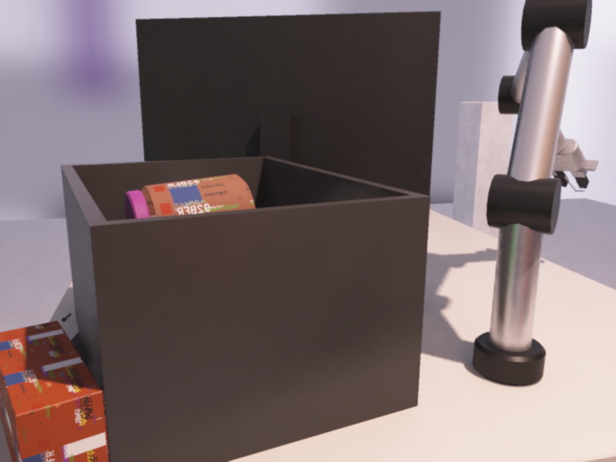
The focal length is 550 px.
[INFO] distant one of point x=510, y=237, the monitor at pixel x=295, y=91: monitor at pixel x=295, y=91
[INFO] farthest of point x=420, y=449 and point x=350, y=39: point x=350, y=39
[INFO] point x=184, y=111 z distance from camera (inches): 39.6
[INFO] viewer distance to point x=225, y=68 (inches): 38.2
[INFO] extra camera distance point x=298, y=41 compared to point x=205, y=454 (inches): 18.4
